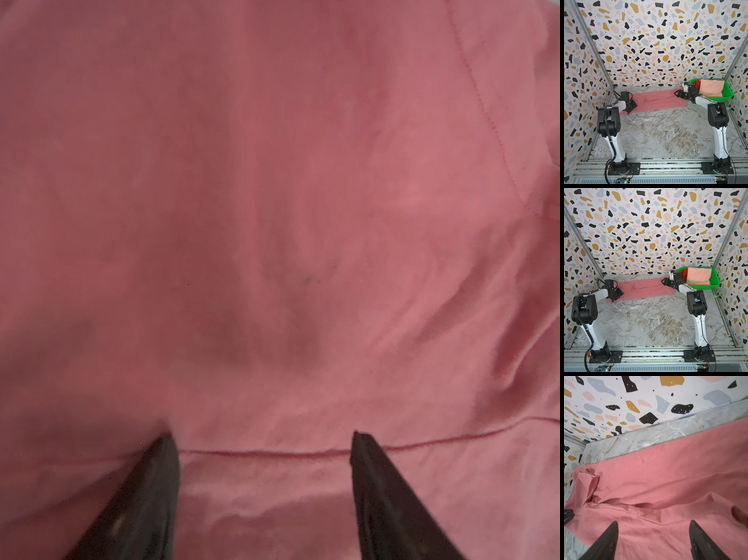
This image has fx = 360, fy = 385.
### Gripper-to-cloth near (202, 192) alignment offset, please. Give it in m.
left by 0.01 m / up by 0.06 m

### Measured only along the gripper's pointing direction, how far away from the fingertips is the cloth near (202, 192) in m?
0.03 m

